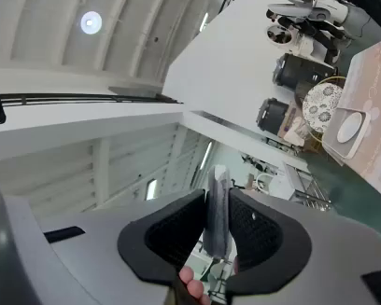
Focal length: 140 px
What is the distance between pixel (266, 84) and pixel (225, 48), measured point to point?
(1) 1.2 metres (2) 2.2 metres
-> 1
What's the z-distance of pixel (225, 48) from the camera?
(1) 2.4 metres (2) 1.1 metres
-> 1
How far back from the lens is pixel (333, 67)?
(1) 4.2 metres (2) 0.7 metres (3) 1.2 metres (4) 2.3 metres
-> 3
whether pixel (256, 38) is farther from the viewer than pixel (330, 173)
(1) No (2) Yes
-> 2
